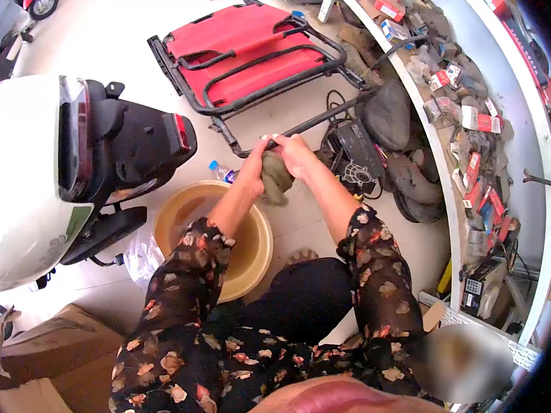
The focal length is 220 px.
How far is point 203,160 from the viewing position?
72.4 centimetres

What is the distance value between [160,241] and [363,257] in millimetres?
583

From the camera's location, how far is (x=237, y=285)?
603 millimetres

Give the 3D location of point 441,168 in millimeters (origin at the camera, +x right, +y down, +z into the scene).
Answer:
(553, -116, 544)

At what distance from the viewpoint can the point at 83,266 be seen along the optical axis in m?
0.711

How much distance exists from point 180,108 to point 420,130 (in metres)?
0.967

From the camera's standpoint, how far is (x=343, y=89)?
783mm

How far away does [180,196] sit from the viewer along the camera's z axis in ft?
2.113

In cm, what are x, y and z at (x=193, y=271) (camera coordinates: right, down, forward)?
(-14.0, 11.5, 34.7)

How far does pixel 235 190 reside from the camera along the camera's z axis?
417 mm

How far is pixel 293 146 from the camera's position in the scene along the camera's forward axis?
40.8cm

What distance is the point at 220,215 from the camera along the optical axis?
15.59 inches

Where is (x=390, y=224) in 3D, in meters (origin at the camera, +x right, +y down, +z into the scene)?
(0.546, 0.088, 0.917)

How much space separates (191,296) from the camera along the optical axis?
308mm
